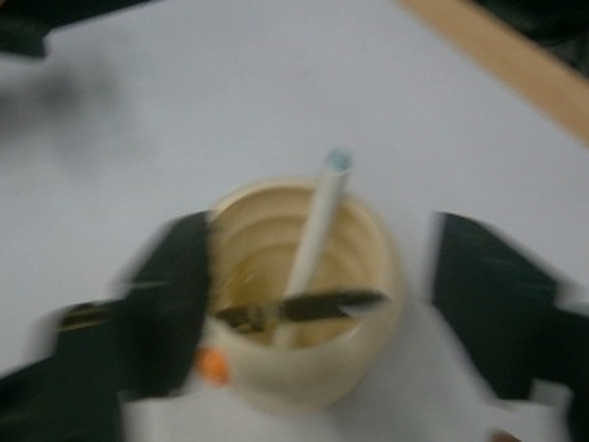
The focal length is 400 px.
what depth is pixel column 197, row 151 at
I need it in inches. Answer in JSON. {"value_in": 13.2}
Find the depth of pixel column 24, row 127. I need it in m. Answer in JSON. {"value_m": 0.353}
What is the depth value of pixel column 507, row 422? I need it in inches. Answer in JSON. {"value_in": 9.0}
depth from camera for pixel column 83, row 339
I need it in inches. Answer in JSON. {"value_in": 2.4}
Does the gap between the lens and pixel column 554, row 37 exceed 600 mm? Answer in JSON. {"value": true}
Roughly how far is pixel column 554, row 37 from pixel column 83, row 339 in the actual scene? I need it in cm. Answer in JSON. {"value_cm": 179.2}
